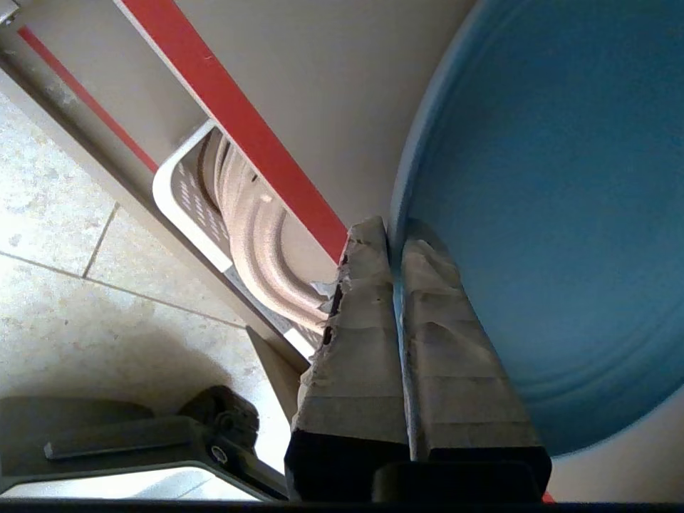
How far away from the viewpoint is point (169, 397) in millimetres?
669

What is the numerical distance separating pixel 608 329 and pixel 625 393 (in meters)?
0.03

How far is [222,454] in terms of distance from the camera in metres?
0.48

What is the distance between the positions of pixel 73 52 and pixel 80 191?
0.523 feet

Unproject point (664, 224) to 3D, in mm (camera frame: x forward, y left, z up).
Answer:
(207, -148, 15)

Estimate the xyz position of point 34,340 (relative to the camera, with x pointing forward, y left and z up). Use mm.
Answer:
(574, 380, -105)

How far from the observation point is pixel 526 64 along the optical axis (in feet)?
0.50

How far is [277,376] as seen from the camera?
20.31 inches

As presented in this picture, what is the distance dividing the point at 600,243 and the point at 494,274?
0.06 metres

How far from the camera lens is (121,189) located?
454mm

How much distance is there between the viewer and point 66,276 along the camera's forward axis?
0.56 metres

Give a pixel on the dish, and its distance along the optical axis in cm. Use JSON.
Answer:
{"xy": [595, 200], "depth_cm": 19.4}

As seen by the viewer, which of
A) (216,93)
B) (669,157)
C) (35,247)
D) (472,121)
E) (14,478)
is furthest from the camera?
(35,247)

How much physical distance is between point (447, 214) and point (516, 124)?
0.04 m

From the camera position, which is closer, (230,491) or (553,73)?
(553,73)

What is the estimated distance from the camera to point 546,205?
186 millimetres

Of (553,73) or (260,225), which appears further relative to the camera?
(260,225)

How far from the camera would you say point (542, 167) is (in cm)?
17.8
